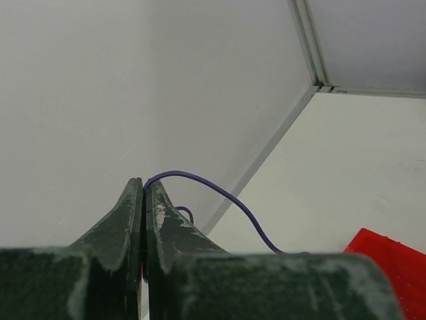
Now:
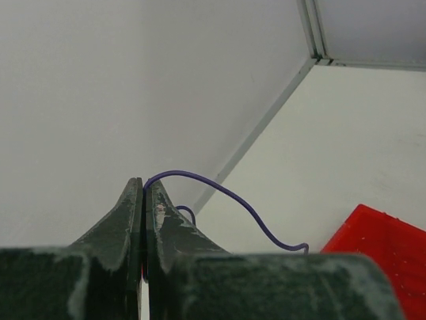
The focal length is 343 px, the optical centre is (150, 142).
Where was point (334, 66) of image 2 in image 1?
[335, 93]
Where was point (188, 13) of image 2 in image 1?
[194, 47]
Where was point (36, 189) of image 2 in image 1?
[51, 215]
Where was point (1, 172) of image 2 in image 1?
[20, 198]
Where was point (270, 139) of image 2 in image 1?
[275, 164]
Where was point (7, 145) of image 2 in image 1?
[26, 173]
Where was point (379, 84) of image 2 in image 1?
[379, 110]
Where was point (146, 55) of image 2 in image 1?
[155, 86]
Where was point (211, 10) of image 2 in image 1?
[215, 44]
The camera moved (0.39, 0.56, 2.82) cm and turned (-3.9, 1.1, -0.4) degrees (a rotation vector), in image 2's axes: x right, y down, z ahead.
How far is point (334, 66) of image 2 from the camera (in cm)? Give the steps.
Same point in image 1: (335, 93)
Lens distortion: small
With the camera's turn undone = (335, 93) rotated by (3.9, -1.1, 0.4) degrees = (329, 71)
Parallax in x = 329 - 334 = -5 px, too small to triangulate
Depth ≈ 77.1 cm
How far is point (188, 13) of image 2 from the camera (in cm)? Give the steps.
Same point in image 1: (194, 47)
Lens distortion: small
With the camera's turn undone = (194, 47) rotated by (3.9, -1.1, 0.4) degrees = (189, 22)
Parallax in y = 22 - 13 = 9 px, too small to triangulate
Depth ≈ 57.0 cm
